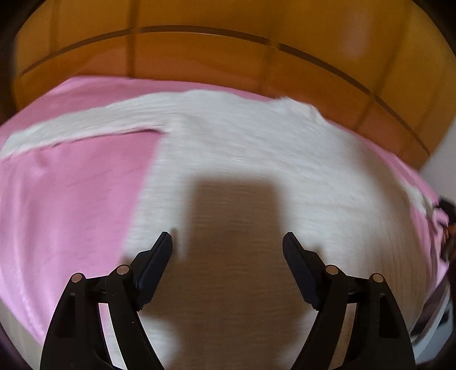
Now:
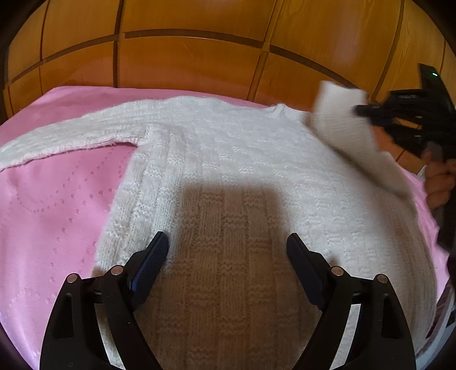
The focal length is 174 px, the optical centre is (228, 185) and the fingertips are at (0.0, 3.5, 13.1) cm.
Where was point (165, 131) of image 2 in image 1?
[186, 121]
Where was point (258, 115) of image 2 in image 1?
[265, 109]
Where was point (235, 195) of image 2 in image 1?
[242, 188]
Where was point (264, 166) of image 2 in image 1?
[269, 158]
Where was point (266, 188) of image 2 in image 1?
[270, 181]
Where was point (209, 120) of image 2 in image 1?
[223, 112]
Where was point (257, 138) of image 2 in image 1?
[265, 130]
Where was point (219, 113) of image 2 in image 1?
[231, 106]
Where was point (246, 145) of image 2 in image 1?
[253, 135]
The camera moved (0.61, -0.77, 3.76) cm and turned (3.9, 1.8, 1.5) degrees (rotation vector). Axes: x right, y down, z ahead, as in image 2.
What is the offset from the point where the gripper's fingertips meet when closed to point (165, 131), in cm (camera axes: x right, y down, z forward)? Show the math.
In image 1: (186, 121)
Lens distortion: too large to triangulate
Depth by eye ≈ 17.7 cm
Right of the camera ≈ -7.0 cm
Down from the camera ≈ -6.0 cm
From the fingertips = (right, down, depth) - fingertips = (-7.0, -6.0, 17.7) - (0.0, 3.5, 13.1) = (-7.0, -9.5, 4.6) cm
Is that point where the fingertips would close? no
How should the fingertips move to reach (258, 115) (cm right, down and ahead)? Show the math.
In image 1: (265, 109)
Lens distortion: small
With the camera's turn undone = (265, 109) rotated by (-3.9, -1.8, -1.5) degrees = (257, 122)
Disparity in y = 122 - 115 = 7 px, too small to triangulate
Depth by eye ≈ 27.1 cm
Right of the camera ≈ 5.1 cm
Down from the camera ≈ -11.7 cm
From the fingertips = (right, down, depth) - fingertips = (5.1, -11.7, 27.1) - (0.0, 3.5, 13.1) = (5.1, -15.2, 14.0) cm
Is that point where the fingertips would close? no
